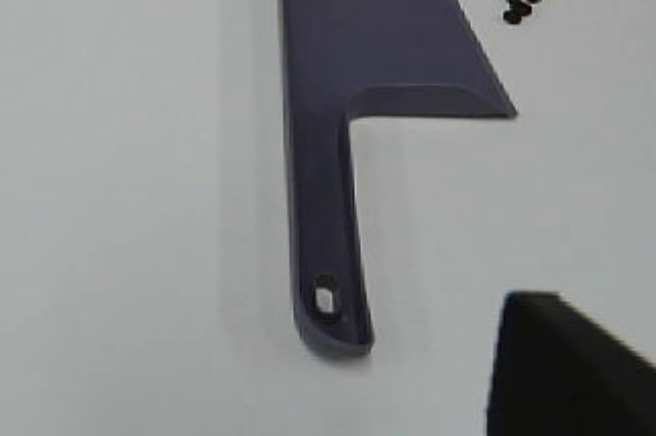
The lateral move that lines the hand up with the dustpan at (367, 43) is 8.5 centimetres right.
The approach depth from the fingertips to the dustpan at (367, 43) is about 37.5 centimetres.
